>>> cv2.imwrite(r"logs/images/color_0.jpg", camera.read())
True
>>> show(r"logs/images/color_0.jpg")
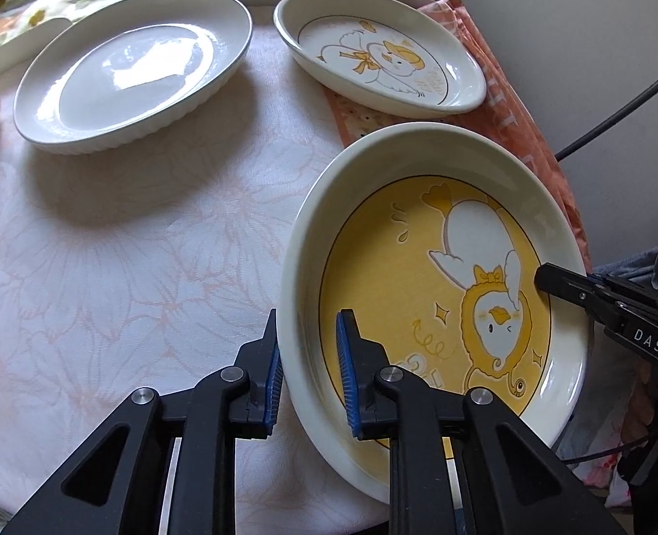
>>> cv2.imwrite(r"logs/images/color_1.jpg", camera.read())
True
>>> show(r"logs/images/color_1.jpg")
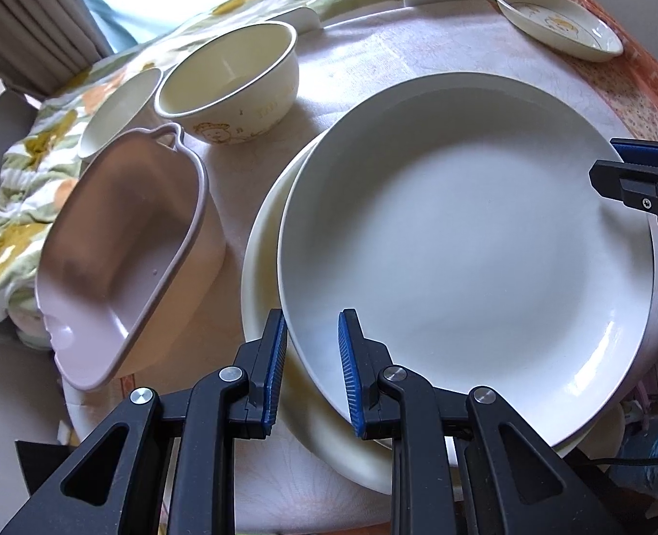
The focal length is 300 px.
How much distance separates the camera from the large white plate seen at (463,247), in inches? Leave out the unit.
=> 5.4
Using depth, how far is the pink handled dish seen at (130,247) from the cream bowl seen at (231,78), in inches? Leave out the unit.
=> 6.6
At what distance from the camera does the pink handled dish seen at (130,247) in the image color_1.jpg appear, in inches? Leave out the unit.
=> 7.8
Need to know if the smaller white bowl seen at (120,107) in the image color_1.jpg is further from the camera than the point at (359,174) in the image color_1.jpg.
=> yes
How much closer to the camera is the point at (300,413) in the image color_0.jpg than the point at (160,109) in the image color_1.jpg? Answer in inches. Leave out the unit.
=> 2.9
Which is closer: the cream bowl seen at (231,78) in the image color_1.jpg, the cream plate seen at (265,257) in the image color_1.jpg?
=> cream plate
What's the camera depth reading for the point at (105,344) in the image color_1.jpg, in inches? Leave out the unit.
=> 6.0
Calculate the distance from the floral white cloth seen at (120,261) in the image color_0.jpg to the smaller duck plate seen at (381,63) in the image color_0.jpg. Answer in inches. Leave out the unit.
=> 9.0
